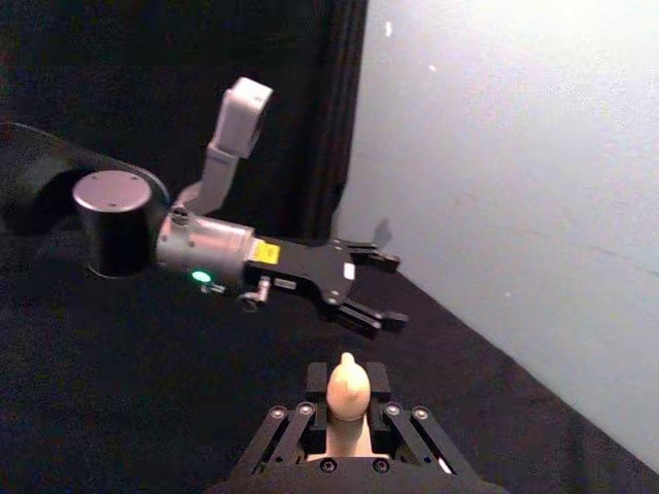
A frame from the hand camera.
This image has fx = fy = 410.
I'd like the distance from the camera to pixel (186, 227). (Unit: mm) Roughly is fine. -> 340 millimeters
What is the distance between the camera and pixel (293, 255), in mm? Roughly is fine. -> 372 millimeters
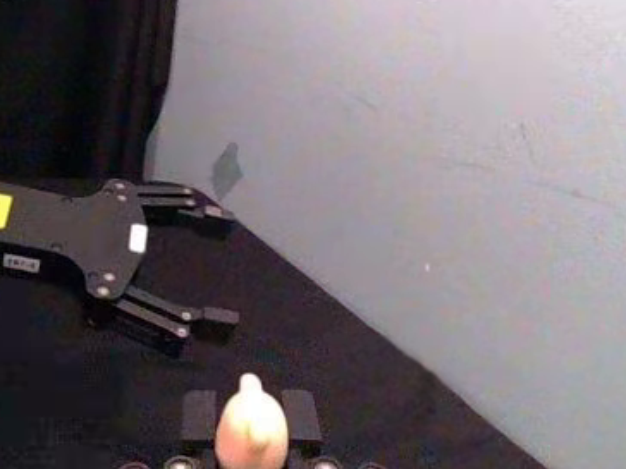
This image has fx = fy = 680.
I'd like the distance from the camera to pixel (332, 282). (Unit: mm) Roughly is fine. -> 672 millimeters
What is the distance between the camera and pixel (508, 445), in mm? Roughly is fine. -> 492 millimeters
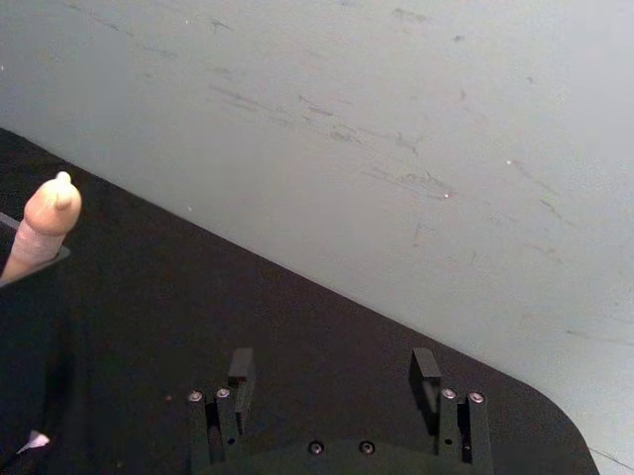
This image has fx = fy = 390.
I'd like the distance from the camera to pixel (573, 325). (Unit: mm) Roughly is fine. -> 394 millimeters
What is the distance between the camera and pixel (264, 102), in mm? Roughly is fine. -> 403 millimeters
